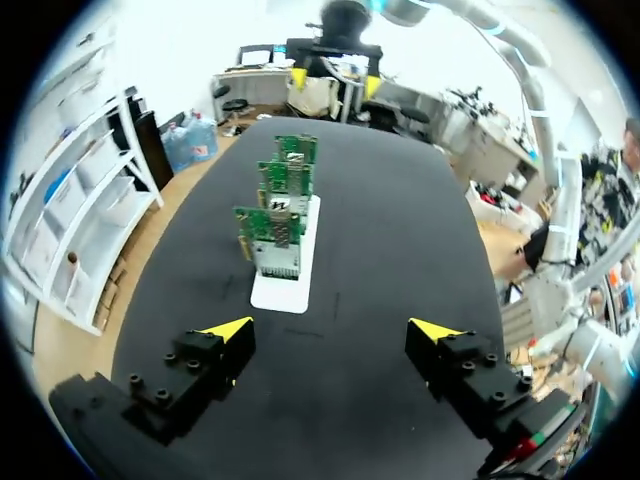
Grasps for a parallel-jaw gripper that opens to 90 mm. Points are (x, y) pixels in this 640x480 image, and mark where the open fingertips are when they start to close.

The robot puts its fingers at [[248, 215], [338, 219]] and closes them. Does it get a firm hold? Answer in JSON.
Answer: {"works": false, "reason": "slips"}

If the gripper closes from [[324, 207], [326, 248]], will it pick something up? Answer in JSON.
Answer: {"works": false, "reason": "misses"}

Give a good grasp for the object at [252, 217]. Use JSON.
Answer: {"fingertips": [[223, 224], [314, 228]]}

